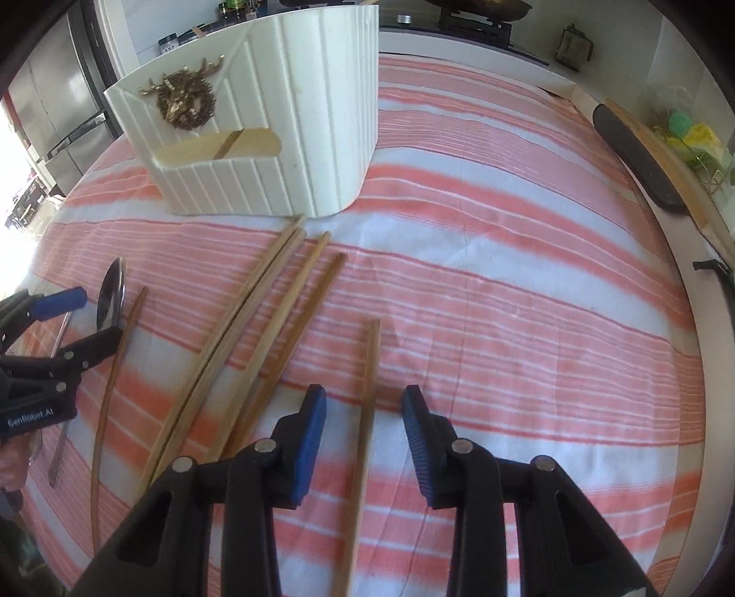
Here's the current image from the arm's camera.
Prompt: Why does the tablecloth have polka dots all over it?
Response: It doesn't; it has stripes.

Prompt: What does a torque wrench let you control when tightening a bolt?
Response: How much twisting force is applied

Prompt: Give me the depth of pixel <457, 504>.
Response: 2.5 inches

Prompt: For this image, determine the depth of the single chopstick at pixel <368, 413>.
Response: 4.8 inches

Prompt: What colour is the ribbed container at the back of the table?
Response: White or cream

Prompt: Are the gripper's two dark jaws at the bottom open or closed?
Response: Open

